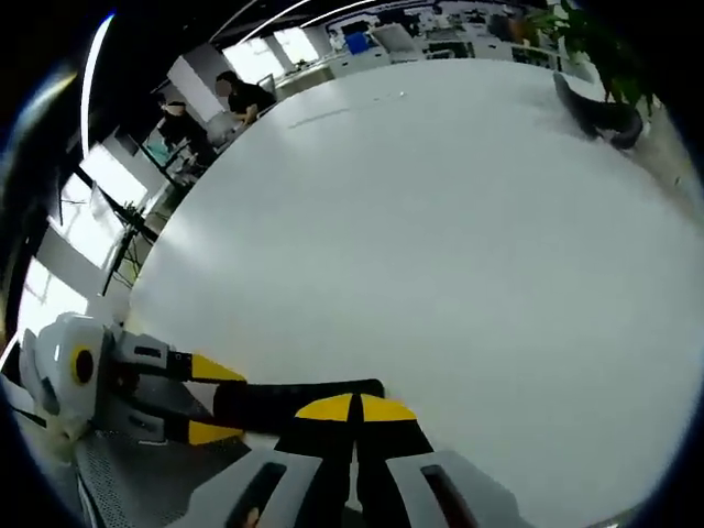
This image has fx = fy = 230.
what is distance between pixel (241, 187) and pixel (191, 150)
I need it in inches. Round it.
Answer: 77
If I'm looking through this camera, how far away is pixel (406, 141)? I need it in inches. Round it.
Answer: 10
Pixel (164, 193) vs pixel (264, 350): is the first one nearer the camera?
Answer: Nope.
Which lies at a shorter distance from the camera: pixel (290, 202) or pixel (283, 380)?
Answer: pixel (283, 380)
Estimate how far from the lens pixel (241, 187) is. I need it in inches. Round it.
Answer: 16
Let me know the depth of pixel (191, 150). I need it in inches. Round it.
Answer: 58
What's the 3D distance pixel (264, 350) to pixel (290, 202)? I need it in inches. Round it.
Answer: 7
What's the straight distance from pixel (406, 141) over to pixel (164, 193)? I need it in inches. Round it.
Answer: 83
